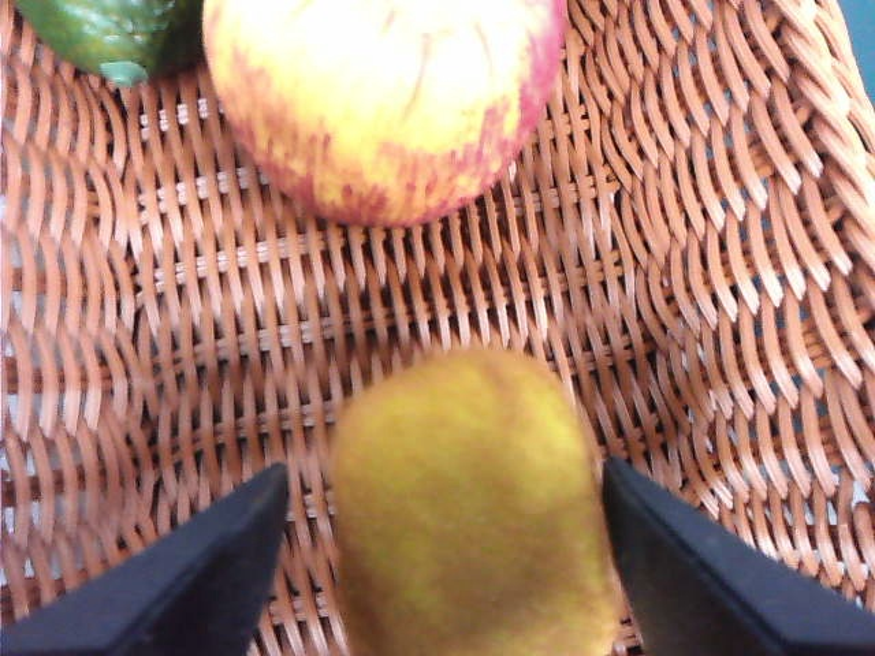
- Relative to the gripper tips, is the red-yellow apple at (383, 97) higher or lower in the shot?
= higher
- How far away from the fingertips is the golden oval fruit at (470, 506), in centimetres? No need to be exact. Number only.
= 2
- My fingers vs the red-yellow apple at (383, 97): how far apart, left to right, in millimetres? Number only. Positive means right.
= -12
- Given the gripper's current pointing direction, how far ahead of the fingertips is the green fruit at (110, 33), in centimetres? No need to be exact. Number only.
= 4
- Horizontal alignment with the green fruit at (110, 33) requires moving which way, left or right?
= left
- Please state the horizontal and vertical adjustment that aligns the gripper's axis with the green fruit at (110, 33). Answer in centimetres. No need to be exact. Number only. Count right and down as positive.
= -7, -8
